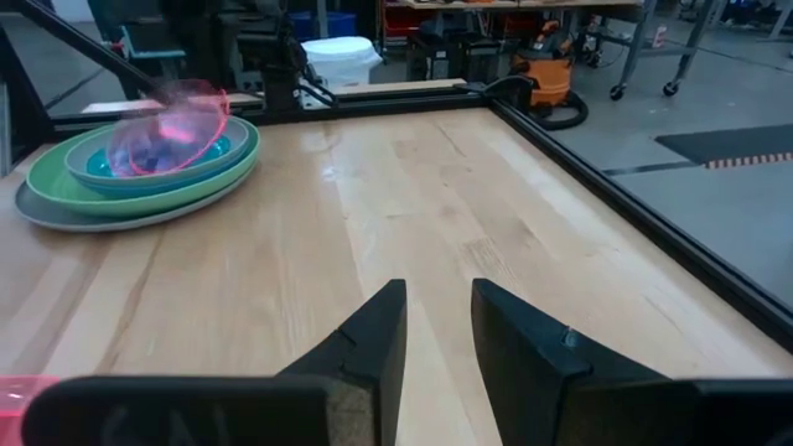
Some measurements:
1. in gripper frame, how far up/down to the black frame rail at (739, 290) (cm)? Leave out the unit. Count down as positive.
11.1
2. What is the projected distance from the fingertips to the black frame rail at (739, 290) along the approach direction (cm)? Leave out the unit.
19.8
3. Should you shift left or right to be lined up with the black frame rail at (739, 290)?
right
